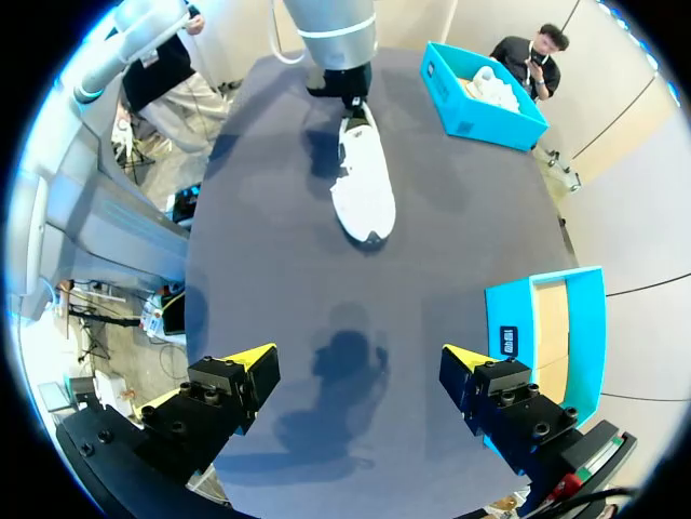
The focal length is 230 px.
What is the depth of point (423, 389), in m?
0.38
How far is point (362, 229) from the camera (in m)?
0.38
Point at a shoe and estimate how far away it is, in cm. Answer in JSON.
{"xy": [362, 180], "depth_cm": 37.1}
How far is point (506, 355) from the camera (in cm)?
33.0
